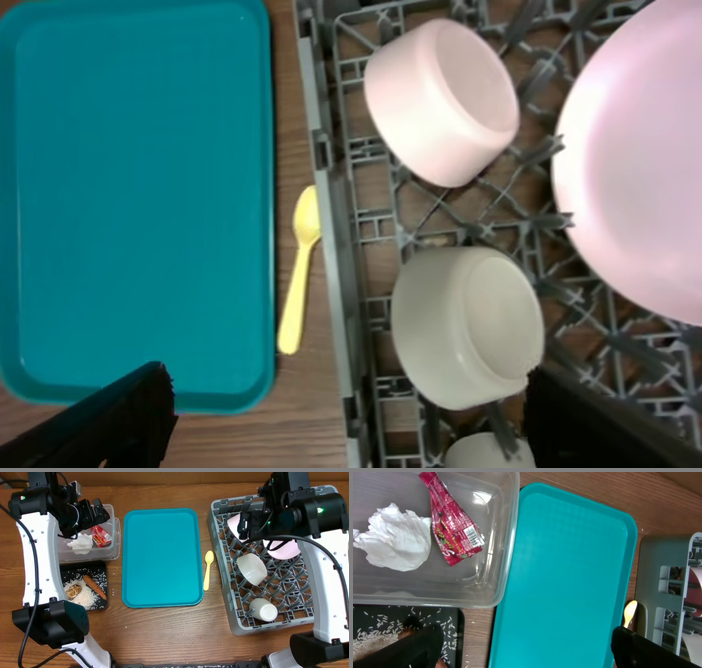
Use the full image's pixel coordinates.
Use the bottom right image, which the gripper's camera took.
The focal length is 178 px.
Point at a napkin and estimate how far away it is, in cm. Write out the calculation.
Location: (393, 536)
Edge pixels: (381, 567), (402, 514)
Apparent span = sqrt((402 - 381)^2 + (567 - 514)^2) = 57 px
Real span: about 7.8 cm
Depth = focal length * real span / apparent span = 178 * 7.8 / 57 = 24.4 cm
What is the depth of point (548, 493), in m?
0.342
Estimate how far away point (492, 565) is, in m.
0.315
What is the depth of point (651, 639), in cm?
41.5
